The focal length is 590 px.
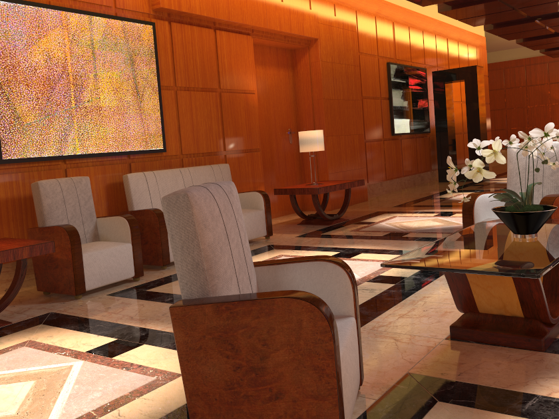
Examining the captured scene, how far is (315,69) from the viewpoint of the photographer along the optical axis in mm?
9306

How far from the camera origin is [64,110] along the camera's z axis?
5535 millimetres

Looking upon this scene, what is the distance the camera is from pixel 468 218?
4.68 m

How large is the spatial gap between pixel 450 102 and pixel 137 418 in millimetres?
12146

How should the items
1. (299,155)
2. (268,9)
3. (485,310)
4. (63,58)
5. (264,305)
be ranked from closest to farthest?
1. (264,305)
2. (485,310)
3. (63,58)
4. (268,9)
5. (299,155)

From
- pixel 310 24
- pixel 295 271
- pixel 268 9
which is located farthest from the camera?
pixel 310 24

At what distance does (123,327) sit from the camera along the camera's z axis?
12.6ft

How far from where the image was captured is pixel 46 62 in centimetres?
538

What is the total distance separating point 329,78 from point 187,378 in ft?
26.0

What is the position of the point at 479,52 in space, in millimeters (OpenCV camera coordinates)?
(5688, -4460, 16706)

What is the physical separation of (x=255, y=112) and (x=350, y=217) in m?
2.03

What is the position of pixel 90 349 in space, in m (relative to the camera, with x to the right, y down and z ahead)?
(-1.11, 0.82, 3.46)

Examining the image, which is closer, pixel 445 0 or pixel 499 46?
pixel 445 0

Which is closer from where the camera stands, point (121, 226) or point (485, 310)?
point (485, 310)

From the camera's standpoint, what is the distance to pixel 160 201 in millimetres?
6147

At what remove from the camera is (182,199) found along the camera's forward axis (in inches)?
82.6

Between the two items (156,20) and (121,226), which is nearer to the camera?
(121,226)

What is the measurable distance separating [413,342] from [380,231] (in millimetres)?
3906

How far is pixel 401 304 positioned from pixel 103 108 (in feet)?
12.0

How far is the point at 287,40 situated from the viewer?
28.8 feet

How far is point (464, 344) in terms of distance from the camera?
3105 mm

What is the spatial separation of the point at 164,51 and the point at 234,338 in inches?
209

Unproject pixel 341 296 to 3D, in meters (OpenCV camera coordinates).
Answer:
(0.26, 0.37, 2.53)
